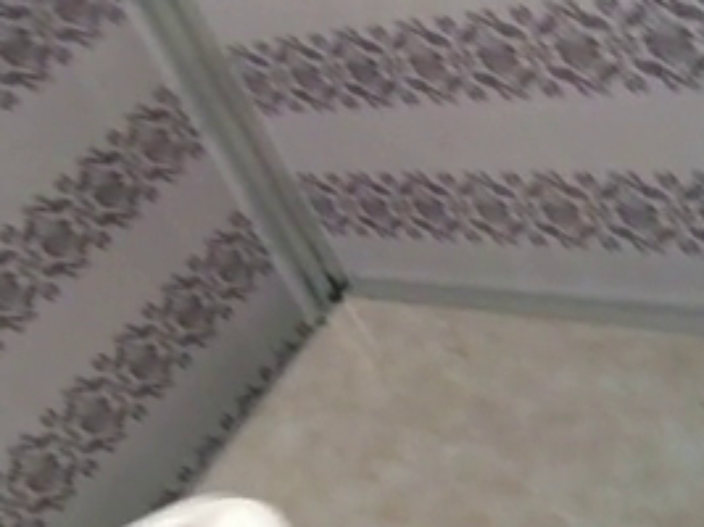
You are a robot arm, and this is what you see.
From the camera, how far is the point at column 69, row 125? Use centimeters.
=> 78.3
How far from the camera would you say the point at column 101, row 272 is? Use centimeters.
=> 81.4
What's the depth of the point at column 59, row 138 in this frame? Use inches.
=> 30.6
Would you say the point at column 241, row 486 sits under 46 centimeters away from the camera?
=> No
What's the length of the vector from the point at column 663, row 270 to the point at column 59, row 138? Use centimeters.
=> 45.4
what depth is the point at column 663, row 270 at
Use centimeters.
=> 74.4
